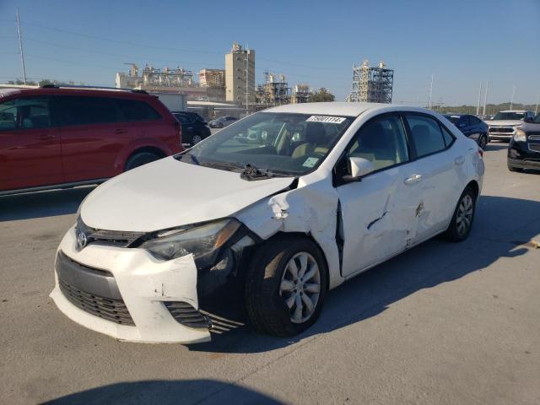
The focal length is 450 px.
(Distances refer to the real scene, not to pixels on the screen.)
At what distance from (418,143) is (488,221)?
2.73 meters

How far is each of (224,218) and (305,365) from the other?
1.06 meters

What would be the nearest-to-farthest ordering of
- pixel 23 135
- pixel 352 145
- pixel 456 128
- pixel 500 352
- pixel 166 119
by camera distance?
pixel 500 352, pixel 352 145, pixel 456 128, pixel 23 135, pixel 166 119

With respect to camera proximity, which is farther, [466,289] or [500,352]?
[466,289]

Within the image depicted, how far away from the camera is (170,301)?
265 cm

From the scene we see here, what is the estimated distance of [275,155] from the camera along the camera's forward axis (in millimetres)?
3838

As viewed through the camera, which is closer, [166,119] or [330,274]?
[330,274]

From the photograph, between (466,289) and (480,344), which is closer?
(480,344)

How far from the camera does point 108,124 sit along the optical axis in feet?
24.2

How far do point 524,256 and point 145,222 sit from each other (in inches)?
169

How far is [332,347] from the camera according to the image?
9.98 ft

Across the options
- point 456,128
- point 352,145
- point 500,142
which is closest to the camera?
point 352,145

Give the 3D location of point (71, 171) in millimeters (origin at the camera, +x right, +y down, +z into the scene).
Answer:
(-3118, -483, 7008)

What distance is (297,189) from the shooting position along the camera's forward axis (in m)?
3.14

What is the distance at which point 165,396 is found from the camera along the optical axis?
8.29 feet

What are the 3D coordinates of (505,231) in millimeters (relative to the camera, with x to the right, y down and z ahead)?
(3145, 388, 5957)

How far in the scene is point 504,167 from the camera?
41.6 ft

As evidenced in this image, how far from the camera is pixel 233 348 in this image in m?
2.99

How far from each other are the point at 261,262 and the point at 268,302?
263 millimetres

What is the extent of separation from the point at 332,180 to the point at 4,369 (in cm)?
250

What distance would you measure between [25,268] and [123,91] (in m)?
4.23

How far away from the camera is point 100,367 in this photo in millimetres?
2781

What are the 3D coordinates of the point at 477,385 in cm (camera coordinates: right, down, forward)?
(125, 110, 269)
